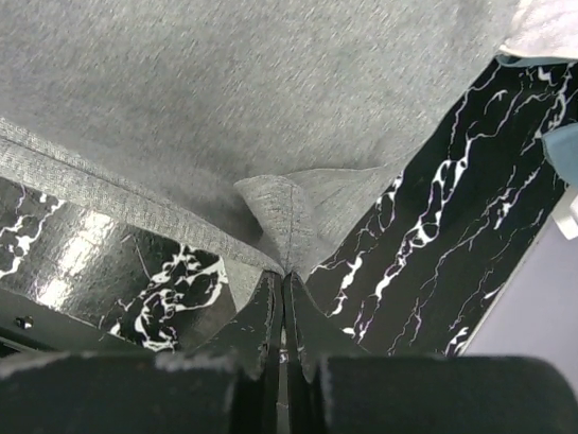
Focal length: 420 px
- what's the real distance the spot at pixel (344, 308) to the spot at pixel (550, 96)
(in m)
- Measured point to point, the spot at pixel (344, 308) and the spot at pixel (550, 96) are 0.262 m apart.
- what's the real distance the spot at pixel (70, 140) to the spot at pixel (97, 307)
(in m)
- Measured point to point, the spot at pixel (70, 140) and the spot at pixel (97, 307) are 0.115 m apart.
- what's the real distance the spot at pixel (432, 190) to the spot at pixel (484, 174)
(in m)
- Measured point to point, the spot at pixel (432, 190) and the spot at pixel (484, 174) are 0.054 m apart.
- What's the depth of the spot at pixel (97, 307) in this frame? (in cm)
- Looking through the camera, the spot at pixel (97, 307) is about 28.8 cm away.
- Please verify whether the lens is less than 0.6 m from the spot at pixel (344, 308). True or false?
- True
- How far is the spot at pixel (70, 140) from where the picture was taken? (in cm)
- The spot at pixel (70, 140) sits 25.8 cm from the camera.
